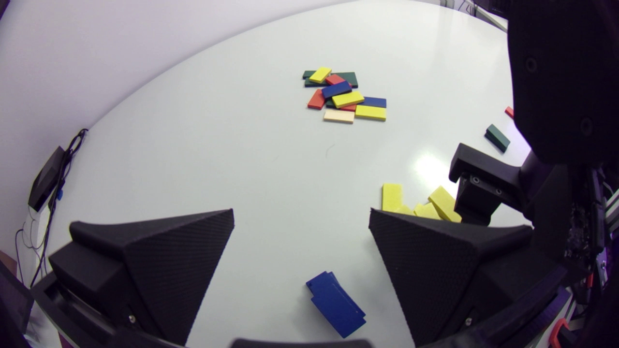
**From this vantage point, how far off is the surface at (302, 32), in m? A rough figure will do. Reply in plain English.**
The range from the camera to the surface at (302, 32) is 0.51 m.

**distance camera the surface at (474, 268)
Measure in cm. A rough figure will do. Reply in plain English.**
From the lens, the surface at (474, 268) is about 4 cm away.

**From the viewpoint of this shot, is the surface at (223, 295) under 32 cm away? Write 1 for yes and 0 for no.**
1

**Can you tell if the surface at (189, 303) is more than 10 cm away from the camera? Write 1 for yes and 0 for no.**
0

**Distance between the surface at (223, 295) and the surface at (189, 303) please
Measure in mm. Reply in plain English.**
Straight-line distance, the surface at (223, 295) to the surface at (189, 303): 139 mm.

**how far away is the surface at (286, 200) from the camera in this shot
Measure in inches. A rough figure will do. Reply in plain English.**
The estimated depth of the surface at (286, 200) from the camera is 9 in.

